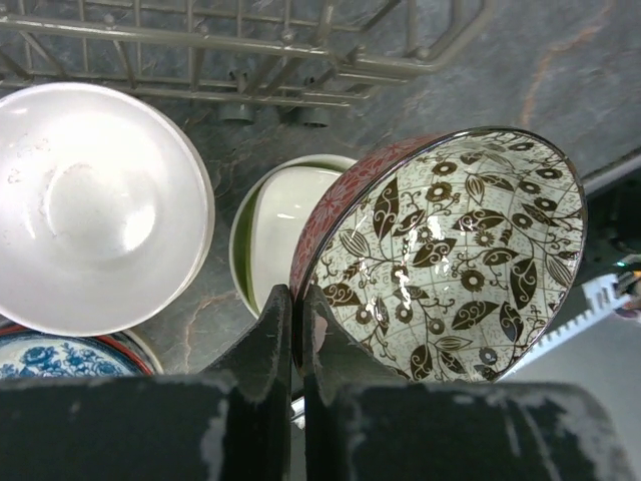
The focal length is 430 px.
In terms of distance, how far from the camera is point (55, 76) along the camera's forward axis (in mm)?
268

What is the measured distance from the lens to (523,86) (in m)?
0.371

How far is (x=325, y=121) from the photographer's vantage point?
1.048 ft

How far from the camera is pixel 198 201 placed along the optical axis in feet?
0.641

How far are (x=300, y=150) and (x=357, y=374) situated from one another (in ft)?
0.851

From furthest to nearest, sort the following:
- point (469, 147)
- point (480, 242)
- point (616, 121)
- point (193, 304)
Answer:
point (616, 121) → point (193, 304) → point (480, 242) → point (469, 147)

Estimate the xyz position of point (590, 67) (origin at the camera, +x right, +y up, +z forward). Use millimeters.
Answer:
(239, 154, 390)

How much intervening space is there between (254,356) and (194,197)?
127mm

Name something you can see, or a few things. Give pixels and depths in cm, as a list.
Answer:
- plain white bowl (73, 205): 22.1 cm
- black-and-white leaf-patterned bowl (445, 257): 19.8 cm

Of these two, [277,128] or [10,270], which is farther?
[277,128]

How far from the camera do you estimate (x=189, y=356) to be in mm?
310

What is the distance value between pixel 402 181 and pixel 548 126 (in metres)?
0.276

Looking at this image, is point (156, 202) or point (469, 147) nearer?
point (469, 147)

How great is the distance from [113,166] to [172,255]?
0.195 feet

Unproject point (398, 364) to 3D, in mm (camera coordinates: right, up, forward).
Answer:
(34, -54, 190)

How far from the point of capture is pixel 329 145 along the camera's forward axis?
12.80 inches

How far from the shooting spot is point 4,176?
195mm

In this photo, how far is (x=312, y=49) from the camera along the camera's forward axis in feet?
0.510
